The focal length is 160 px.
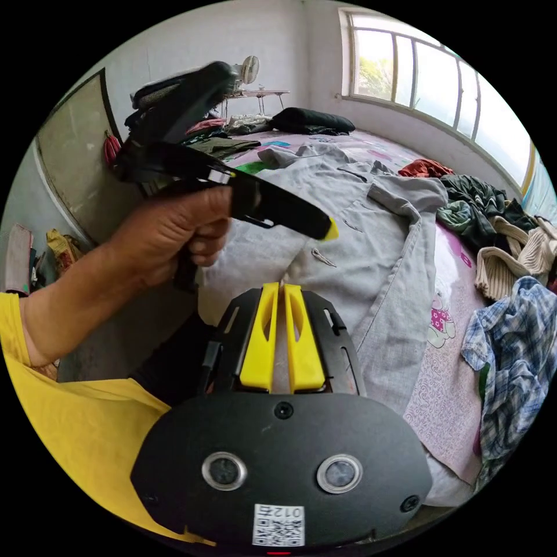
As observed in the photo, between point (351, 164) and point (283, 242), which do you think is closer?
point (283, 242)

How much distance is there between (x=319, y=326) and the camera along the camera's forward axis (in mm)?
82

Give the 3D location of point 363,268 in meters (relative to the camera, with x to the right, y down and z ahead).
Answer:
(0.103, -0.019, 0.187)

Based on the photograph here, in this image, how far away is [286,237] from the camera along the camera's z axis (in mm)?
212

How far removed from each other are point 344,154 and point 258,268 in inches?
18.81

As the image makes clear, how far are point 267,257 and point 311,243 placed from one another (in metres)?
0.060

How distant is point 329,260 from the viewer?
190 millimetres

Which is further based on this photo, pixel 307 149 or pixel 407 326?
pixel 307 149

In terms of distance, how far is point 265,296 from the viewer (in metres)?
0.104

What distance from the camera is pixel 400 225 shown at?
245mm

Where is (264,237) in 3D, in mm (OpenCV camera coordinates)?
(-22, -62, 212)

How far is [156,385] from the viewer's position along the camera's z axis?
258 mm

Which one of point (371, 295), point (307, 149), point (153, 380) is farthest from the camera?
point (307, 149)

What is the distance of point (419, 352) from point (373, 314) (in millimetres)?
66

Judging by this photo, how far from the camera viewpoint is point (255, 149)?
519 mm

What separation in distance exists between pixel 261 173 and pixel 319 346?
32.1 centimetres

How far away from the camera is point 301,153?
35.8 cm

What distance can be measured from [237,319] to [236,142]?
2.336 feet

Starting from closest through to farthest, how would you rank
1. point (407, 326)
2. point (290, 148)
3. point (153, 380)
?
1. point (407, 326)
2. point (153, 380)
3. point (290, 148)

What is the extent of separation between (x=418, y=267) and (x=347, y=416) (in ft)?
0.773

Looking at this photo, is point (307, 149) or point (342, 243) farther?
point (307, 149)

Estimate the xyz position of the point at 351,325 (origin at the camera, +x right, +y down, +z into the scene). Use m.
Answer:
(0.072, 0.042, 0.154)

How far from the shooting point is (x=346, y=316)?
15.8cm
